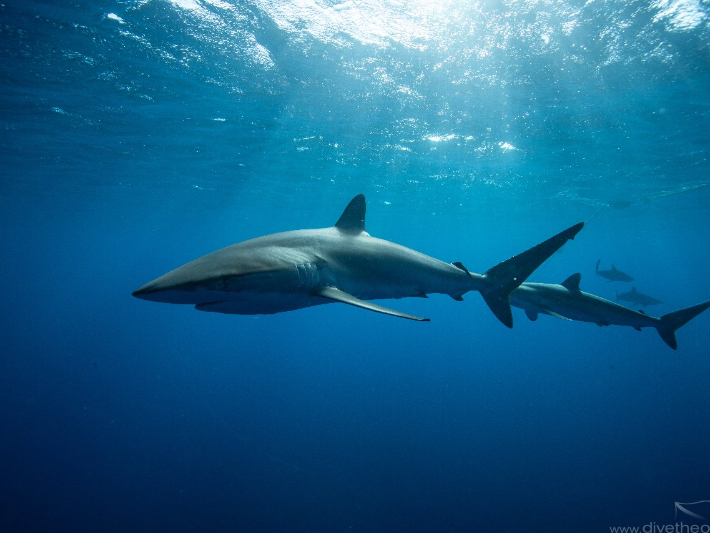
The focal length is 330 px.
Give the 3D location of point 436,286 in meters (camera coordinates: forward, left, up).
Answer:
(4.72, -1.19, -0.29)

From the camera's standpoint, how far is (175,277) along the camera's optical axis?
2.62m

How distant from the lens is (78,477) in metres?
13.7

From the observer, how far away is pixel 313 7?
28.3 ft

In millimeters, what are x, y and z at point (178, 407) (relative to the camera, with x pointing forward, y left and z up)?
(21386, 11009, -8893)

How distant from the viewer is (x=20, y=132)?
16852 millimetres

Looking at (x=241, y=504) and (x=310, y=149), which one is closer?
(x=241, y=504)

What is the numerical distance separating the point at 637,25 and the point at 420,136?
8963 mm

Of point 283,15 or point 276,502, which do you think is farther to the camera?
point 276,502

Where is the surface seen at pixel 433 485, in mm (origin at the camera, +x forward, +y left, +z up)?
(12514, -3069, -8404)

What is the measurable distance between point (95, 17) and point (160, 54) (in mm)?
1785

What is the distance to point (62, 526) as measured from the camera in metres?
11.0

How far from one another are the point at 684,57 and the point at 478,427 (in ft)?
60.9

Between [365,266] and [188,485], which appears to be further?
[188,485]

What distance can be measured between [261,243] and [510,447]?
18.3 metres

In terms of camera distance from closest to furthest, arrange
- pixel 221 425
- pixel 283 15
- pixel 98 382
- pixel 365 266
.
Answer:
pixel 365 266
pixel 283 15
pixel 221 425
pixel 98 382

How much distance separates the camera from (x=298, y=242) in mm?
3853

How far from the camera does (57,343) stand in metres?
40.2

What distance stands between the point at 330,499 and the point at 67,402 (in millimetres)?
20199

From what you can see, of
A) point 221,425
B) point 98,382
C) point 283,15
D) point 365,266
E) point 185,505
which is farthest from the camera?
point 98,382

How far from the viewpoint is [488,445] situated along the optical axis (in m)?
16.6

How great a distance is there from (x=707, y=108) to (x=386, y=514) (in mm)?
19354

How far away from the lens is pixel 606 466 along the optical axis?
46.5ft
